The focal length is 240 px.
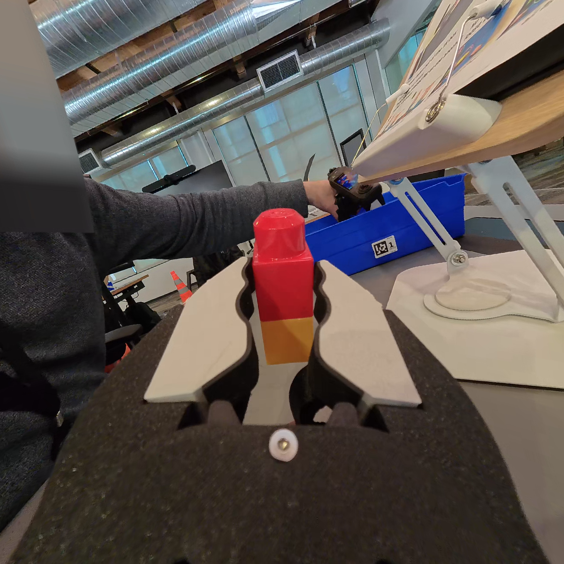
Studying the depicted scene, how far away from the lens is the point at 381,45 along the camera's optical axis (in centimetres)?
389.0

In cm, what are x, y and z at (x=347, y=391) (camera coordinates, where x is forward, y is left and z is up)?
(6.5, -1.8, -3.0)

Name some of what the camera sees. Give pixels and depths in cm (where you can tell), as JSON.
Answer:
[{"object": "tilted wooden board", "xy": [517, 122], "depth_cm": 9.4}, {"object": "bin", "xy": [381, 231], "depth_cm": 41.4}, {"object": "grey knit sleeve", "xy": [189, 220], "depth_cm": 48.7}, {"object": "glossy red plastic block", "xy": [283, 274], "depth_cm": 12.3}, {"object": "grey table", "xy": [503, 442]}, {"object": "smooth orange block", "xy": [287, 340], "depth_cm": 14.1}]

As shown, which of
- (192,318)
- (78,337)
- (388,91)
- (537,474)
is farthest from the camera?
(388,91)

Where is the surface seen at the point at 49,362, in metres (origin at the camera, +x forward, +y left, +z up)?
(0.296, 0.291, -0.101)

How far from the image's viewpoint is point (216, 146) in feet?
15.854

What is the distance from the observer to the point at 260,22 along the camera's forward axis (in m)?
2.602

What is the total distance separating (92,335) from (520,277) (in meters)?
0.555

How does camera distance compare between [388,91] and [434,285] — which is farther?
[388,91]

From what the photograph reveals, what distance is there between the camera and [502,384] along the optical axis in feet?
0.529

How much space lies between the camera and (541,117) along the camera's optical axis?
3.31 inches

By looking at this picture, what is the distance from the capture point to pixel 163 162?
16.006 feet

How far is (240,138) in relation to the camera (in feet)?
15.949

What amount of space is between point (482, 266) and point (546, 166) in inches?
187.03

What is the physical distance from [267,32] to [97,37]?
177.1 centimetres

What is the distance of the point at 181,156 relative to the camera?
483.7cm

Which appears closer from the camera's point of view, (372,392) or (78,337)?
(372,392)

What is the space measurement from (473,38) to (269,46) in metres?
4.679
